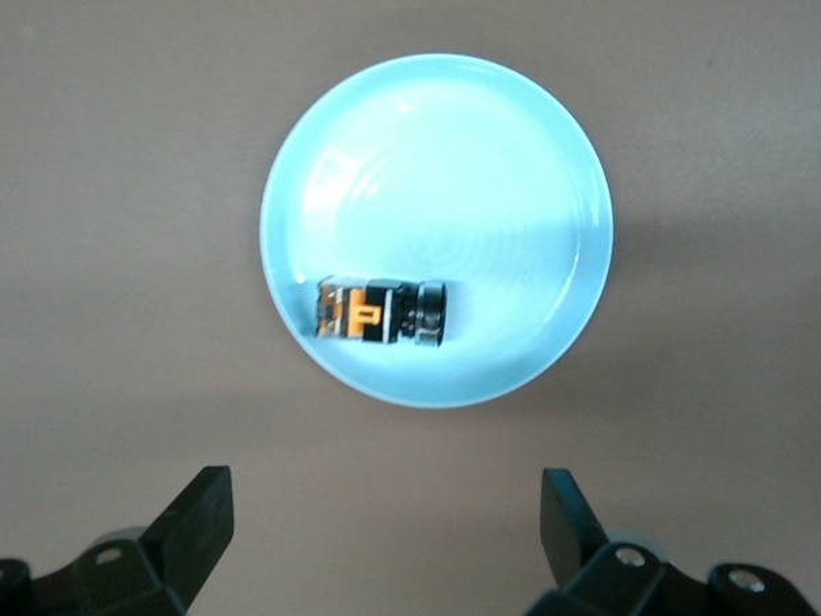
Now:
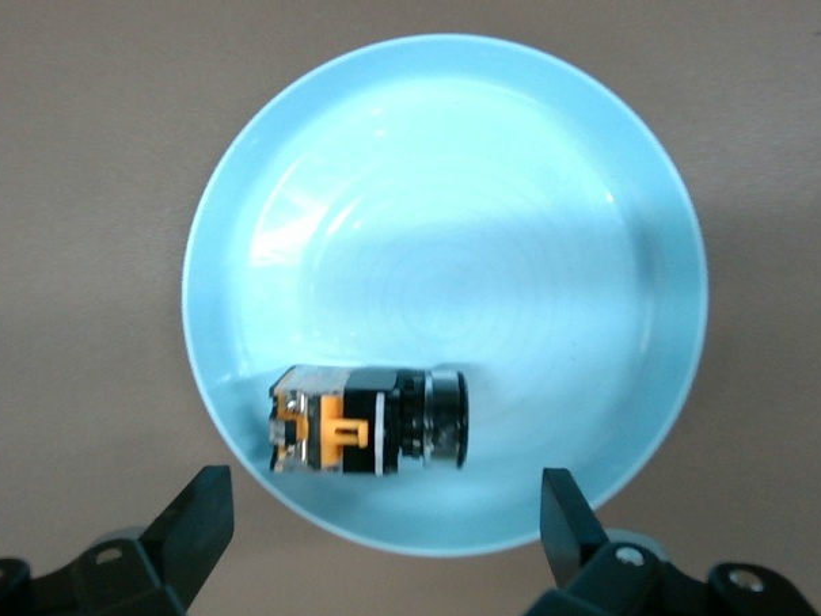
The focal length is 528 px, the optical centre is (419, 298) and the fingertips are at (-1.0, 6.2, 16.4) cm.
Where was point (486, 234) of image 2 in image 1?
[470, 191]
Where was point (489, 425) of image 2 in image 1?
[462, 324]
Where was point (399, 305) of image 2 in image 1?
[405, 239]
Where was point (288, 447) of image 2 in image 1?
[327, 322]
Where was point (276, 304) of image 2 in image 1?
[321, 232]
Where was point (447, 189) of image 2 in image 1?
[444, 159]
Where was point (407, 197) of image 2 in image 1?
[416, 163]
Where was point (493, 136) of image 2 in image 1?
[478, 125]
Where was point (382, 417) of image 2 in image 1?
[389, 305]
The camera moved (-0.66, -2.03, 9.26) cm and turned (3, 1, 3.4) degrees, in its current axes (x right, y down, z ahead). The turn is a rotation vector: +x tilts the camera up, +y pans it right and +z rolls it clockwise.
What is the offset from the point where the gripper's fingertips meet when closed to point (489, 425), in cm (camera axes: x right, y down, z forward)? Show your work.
In image 1: (462, 324)
Lens distortion: small
With the camera's turn undone = (462, 324) rotated by (-3, -1, -3.4) degrees = (455, 349)
Parallax in y = 349 - 425 = -76 px
Pixels from centre = 349 - 298 = 51 px
Depth = (focal length * move down - pixels from centre * move ahead) / parallax = (528 * (-2.03) - 51 * 9.26) / (-76) = (-1071.84 - 472.26) / (-76) = -1544.1 / (-76) = 20.3 cm
Right of the camera = (x - centre x) * depth / focal length = (489 - 419) * 20.3 / 528 = 2.7 cm
Down from the camera = (y - centre y) * depth / focal length = (425 - 298) * 20.3 / 528 = 4.9 cm
From the fingertips = (right, down, depth) - fingertips = (2.7, 4.9, 20.3) - (-1.0, 6.2, 16.4) = (3.7, -1.3, 3.9) cm
Between the fingers? no
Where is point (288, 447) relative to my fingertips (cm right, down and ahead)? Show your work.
In image 1: (327, 322)
Lens distortion: small
With the camera's turn undone = (327, 322) rotated by (-3, -1, -3.4) degrees = (320, 356)
Parallax in y = 356 - 447 = -91 px
Pixels from centre = 356 - 298 = 58 px
Depth = (focal length * move down - pixels from centre * move ahead) / parallax = (528 * (-2.03) - 58 * 9.26) / (-91) = (-1071.84 - 537.08) / (-91) = -1608.92 / (-91) = 17.7 cm
Right of the camera = (x - centre x) * depth / focal length = (288 - 419) * 17.7 / 528 = -4.4 cm
Down from the camera = (y - centre y) * depth / focal length = (447 - 298) * 17.7 / 528 = 5.0 cm
From the fingertips = (right, down, depth) - fingertips = (-4.4, 5.0, 17.7) - (-1.0, 6.2, 16.4) = (-3.4, -1.2, 1.3) cm
Between the fingers? maybe
